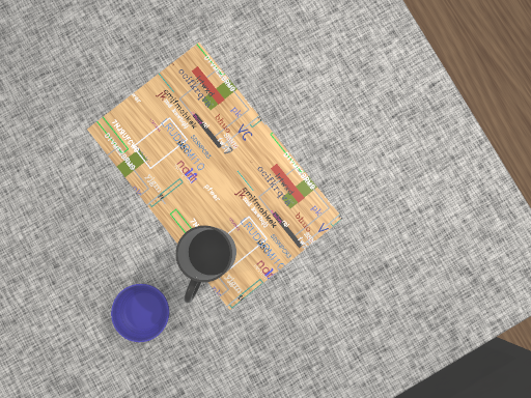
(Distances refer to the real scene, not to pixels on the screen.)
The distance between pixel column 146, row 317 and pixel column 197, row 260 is 111 mm.
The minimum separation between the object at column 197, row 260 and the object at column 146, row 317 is 34 mm.
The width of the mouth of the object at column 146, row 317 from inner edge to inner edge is 78 mm.
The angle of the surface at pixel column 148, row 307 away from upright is 90°.
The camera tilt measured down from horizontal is 86°.
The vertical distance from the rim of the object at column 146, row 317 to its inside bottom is 24 mm.
